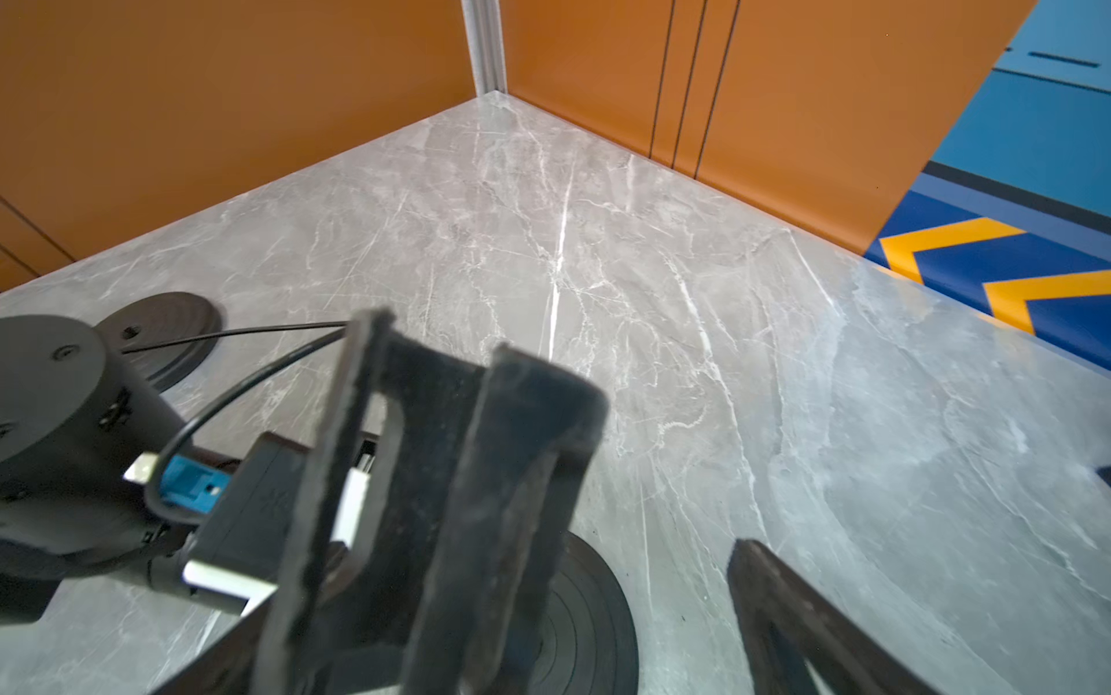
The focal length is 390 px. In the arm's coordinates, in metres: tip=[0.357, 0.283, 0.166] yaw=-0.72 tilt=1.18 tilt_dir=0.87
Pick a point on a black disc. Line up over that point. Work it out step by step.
Black disc: at (175, 314)
Spot straight below the gripper: (557, 635)
Error right in the picture ≈ -0.341 m
Error up in the picture ≈ 0.217 m
Picture right, in the arm's axes = (cos(yaw), sin(yaw)) = (cos(-0.72), sin(-0.72)) = (0.752, -0.659)
Picture up, in the arm's axes = (-sin(yaw), cos(yaw)) = (0.659, 0.752)
Move = error right * picture right + error up * picture up = -0.341 * (0.752, -0.659) + 0.217 * (0.659, 0.752) = (-0.113, 0.388) m
Target = tip + move = (0.357, 0.283) + (-0.113, 0.388) = (0.244, 0.671) m
Length of the move = sqrt((-0.113)^2 + 0.388^2) = 0.404 m
Lined up before moving (within 0.02 m)? 0.404 >= 0.02, so no
